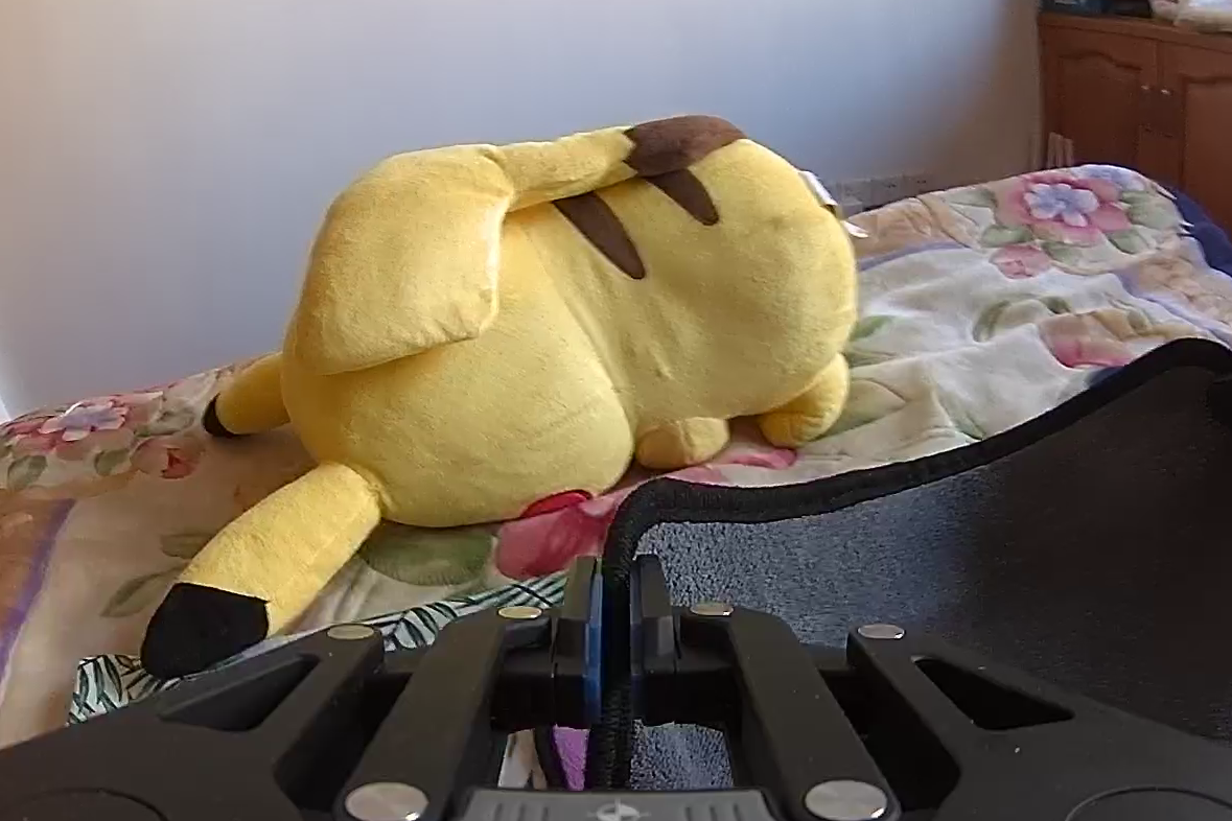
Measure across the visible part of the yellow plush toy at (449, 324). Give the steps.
Actual size ≈ 22.3 cm
Endpoints: (387, 160), (520, 513)
Size in the image = √((520 − 387)² + (513 − 160)²) = 377 px
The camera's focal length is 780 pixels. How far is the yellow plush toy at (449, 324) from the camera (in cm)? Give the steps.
Distance from the camera = focal length × actual size / size in the image = 780 × 22.3 / 377 = 46.1 cm
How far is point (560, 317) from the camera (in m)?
0.453
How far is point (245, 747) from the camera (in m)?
0.064
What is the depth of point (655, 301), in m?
0.466
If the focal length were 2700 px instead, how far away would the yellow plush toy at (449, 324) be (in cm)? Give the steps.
Distance from the camera = focal length × actual size / size in the image = 2700 × 22.3 / 377 = 159.7 cm
